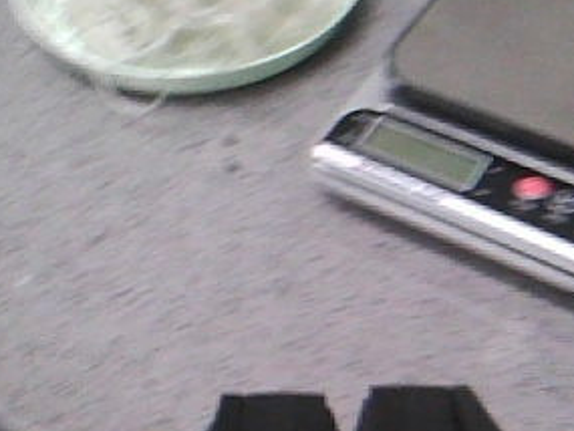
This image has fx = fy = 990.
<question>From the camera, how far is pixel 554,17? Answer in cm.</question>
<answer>Roughly 46.4 centimetres.</answer>
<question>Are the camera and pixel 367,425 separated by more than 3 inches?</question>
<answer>Yes.</answer>
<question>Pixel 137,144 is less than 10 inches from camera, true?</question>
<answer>No.</answer>
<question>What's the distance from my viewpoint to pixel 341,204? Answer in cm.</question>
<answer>Roughly 43.6 centimetres.</answer>
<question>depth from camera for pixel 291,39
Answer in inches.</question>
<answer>Roughly 18.9 inches.</answer>
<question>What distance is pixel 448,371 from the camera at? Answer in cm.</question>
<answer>Roughly 37.7 centimetres.</answer>
